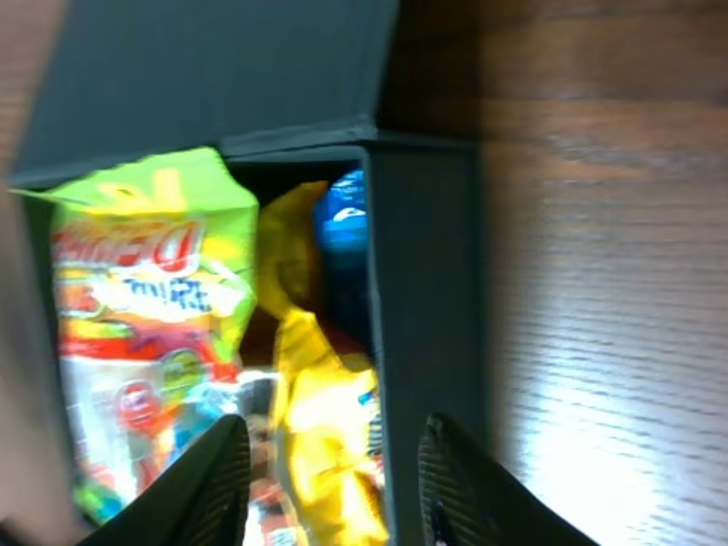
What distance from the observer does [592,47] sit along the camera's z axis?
160 mm

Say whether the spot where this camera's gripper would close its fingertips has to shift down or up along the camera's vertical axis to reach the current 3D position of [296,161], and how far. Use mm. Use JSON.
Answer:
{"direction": "up", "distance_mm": 66}

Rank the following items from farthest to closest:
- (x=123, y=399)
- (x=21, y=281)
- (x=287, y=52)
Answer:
(x=21, y=281) > (x=123, y=399) > (x=287, y=52)

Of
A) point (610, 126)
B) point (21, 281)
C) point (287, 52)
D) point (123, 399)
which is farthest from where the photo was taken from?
point (21, 281)

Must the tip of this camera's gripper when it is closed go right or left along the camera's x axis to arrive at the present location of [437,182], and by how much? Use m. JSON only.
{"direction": "right", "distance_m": 0.030}

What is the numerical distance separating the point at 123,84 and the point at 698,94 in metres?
0.194

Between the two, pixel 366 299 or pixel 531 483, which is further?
pixel 531 483

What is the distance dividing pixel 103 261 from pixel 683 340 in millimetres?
204

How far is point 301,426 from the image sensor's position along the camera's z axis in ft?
0.530

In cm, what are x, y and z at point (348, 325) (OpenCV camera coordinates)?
(-0.6, 1.9, 17.6)

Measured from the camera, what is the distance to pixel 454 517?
0.067 meters

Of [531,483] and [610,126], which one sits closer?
[610,126]

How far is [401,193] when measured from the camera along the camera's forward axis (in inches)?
5.42

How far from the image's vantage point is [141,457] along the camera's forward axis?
187 mm

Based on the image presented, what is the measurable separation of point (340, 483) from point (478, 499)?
0.345 feet

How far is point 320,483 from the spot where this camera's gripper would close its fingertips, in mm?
76

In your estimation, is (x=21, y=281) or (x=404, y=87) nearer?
(x=404, y=87)

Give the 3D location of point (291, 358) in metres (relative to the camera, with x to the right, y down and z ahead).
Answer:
(-0.025, 0.029, 0.165)

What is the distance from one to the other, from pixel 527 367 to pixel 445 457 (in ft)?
0.415

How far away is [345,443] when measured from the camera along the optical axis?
15.7 cm

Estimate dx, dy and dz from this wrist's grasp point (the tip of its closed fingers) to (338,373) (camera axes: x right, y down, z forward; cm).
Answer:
(-0.1, -0.3, 5.7)

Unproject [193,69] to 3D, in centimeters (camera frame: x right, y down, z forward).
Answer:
(-5.7, -6.9, 16.1)

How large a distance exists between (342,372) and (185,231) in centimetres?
7.3

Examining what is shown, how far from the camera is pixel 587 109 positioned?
0.539ft

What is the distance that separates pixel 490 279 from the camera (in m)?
0.192

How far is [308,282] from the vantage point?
0.185 metres

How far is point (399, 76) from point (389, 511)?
15.5 cm
